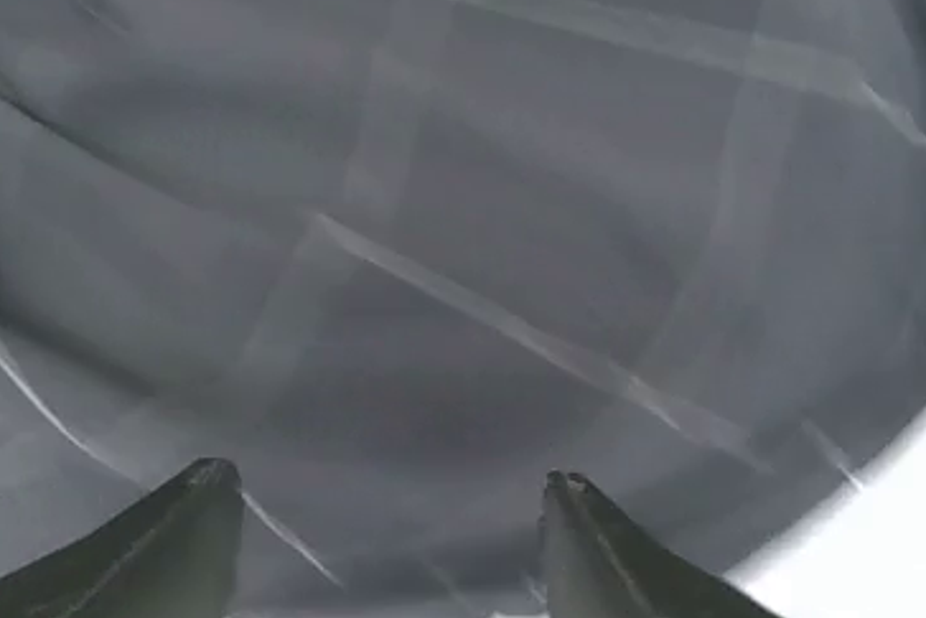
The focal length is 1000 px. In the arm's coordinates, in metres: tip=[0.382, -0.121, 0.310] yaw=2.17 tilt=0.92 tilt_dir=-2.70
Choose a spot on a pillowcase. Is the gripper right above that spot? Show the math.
Pillowcase: at (426, 189)
Spot straight below the gripper: (282, 426)
Error right in the image ≈ 0.027 m
Error up in the image ≈ 0.068 m
Image right, in the arm's axes = (cos(yaw), sin(yaw)) = (cos(2.17), sin(2.17)) = (-0.564, 0.826)
Image up, in the arm's axes = (-sin(yaw), cos(yaw)) = (-0.826, -0.564)
Move = error right × image right + error up × image up = 0.027 × (-0.564, 0.826) + 0.068 × (-0.826, -0.564) = (-0.071, -0.016) m
Goal = tip + move = (0.382, -0.121) + (-0.071, -0.016) = (0.311, -0.137) m
Length of the move = √((-0.071)² + (-0.016)²) = 0.073 m
Lined up (within 0.02 m)? 0.073 ≥ 0.02, so no
